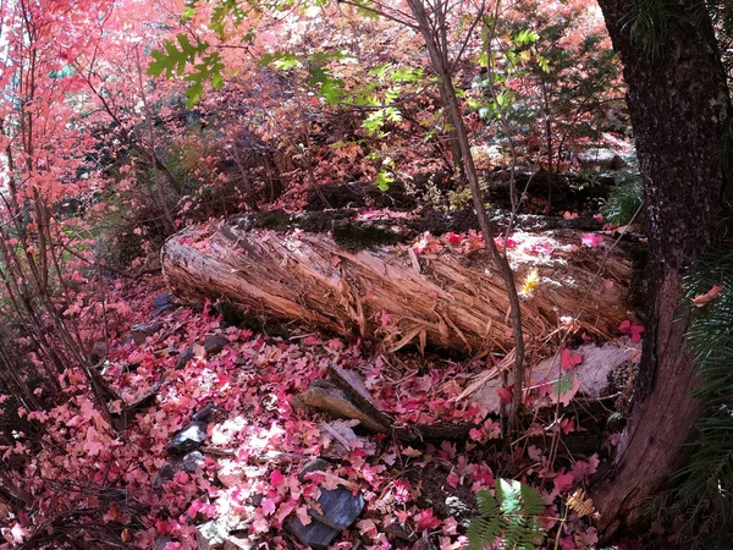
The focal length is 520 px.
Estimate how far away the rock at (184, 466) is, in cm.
368.0
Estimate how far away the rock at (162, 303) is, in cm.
724.6
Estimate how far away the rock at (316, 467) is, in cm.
332.0
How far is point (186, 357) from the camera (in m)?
5.176
